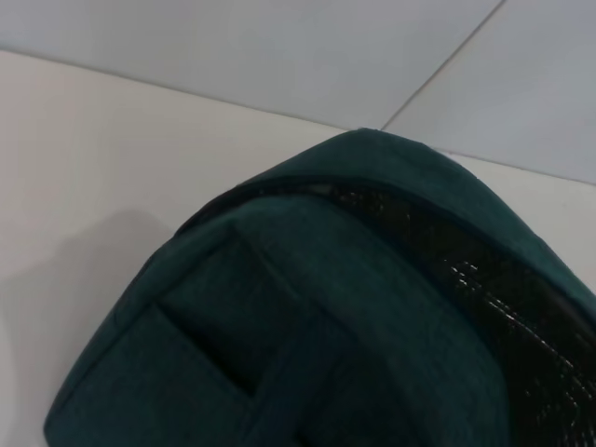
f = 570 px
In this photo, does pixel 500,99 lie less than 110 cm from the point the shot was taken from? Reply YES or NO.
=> YES
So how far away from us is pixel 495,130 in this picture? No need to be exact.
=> About 59 cm
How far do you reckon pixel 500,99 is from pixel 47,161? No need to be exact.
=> About 41 cm
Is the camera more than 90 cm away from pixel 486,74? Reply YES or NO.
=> NO
